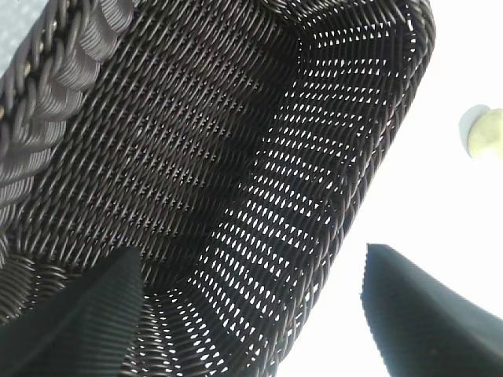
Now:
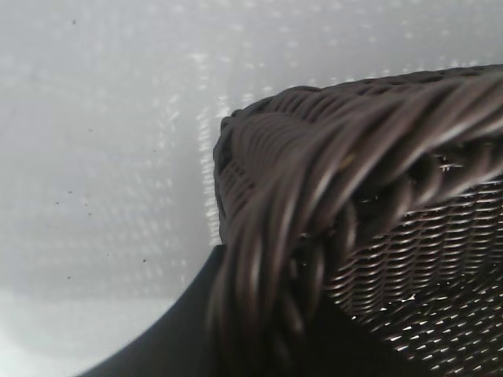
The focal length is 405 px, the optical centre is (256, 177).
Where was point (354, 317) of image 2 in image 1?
on the gripper
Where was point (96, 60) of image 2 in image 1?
[18, 12]
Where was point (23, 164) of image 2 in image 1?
out of view
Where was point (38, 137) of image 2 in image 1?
out of view
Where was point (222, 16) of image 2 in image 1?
out of view
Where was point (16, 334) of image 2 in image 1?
out of view
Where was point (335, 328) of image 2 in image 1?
on the gripper
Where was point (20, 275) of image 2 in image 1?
out of view
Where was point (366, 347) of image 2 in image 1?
on the gripper
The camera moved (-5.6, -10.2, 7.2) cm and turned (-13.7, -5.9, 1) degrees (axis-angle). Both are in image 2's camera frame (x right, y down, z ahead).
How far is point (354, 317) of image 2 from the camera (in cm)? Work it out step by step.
Match in image 1: it moves with the camera, so can't triangulate
Depth by eye ≈ 8.1 cm
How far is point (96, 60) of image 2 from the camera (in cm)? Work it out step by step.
Match in image 1: (18, 12)
Lens distortion: small
With the camera's turn undone = (18, 12) rotated by (13.7, 5.9, -1) degrees = (40, -97)
Parallax in y = -97 − 60 = -157 px
Pixels from centre = -97 − 177 = -274 px
Depth = (focal length × move down − pixels from centre × move ahead) / parallax = (405 × (-10.2) − (-274) × 7.2) / (-157) = (-4131 − (-1972.8)) / (-157) = -2158.2 / (-157) = 13.7 cm
